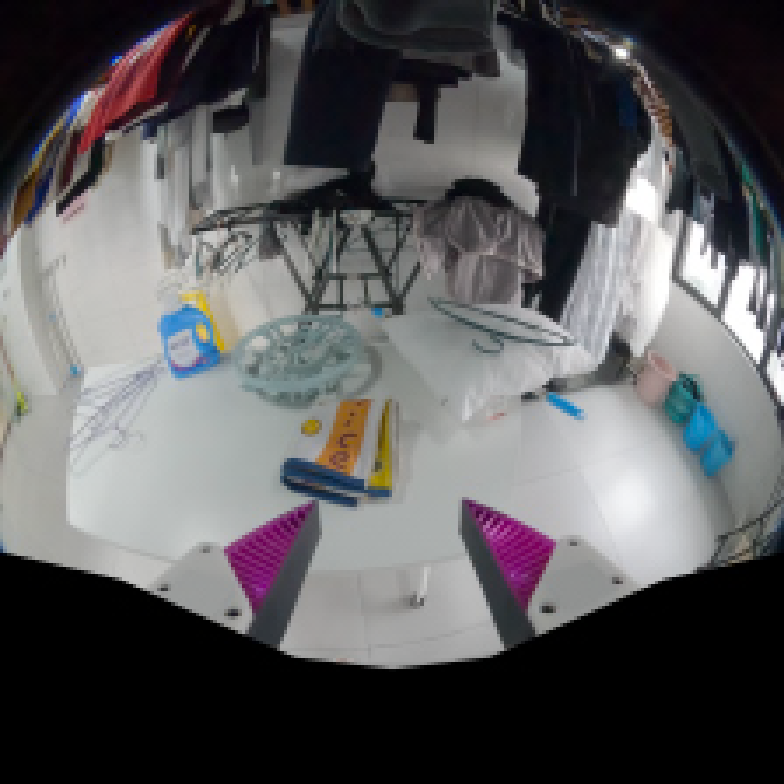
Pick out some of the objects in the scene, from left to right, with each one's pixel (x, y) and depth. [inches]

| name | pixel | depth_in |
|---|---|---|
| blue detergent bottle | [187, 337] | 25.2 |
| folded printed cloth | [341, 453] | 21.0 |
| black metal rack | [348, 225] | 42.7 |
| white plastic bag | [463, 379] | 22.9 |
| gray shirt | [488, 253] | 43.0 |
| dark green clothes hanger | [498, 337] | 25.1 |
| black pants | [568, 232] | 43.3 |

